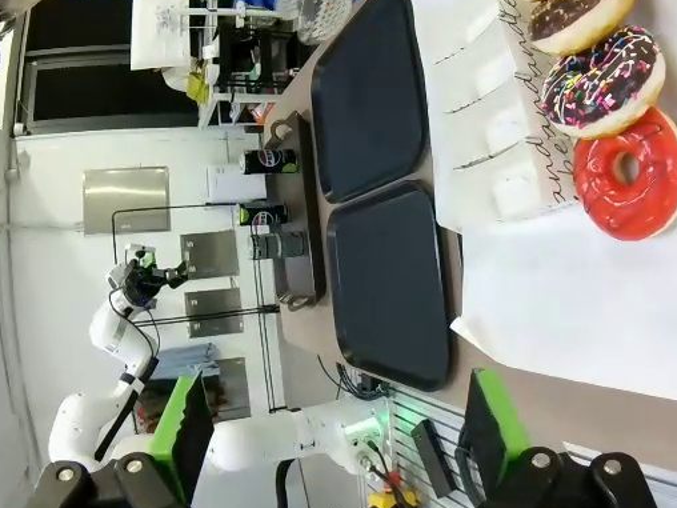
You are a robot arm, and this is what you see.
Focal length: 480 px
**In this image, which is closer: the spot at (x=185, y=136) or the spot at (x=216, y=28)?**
It's the spot at (x=216, y=28).

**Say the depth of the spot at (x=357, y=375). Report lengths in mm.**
I'd say 1088 millimetres.

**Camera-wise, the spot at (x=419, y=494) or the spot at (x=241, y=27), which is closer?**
The spot at (x=419, y=494) is closer to the camera.

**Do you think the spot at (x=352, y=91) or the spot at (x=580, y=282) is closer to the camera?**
Pretty sure it's the spot at (x=580, y=282).

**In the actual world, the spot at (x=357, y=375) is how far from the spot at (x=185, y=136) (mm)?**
It comes to 3804 millimetres.

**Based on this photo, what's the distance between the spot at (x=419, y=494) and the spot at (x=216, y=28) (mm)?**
Around 2739 millimetres, point to point.

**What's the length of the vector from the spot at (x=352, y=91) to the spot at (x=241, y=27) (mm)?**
It comes to 2550 millimetres.

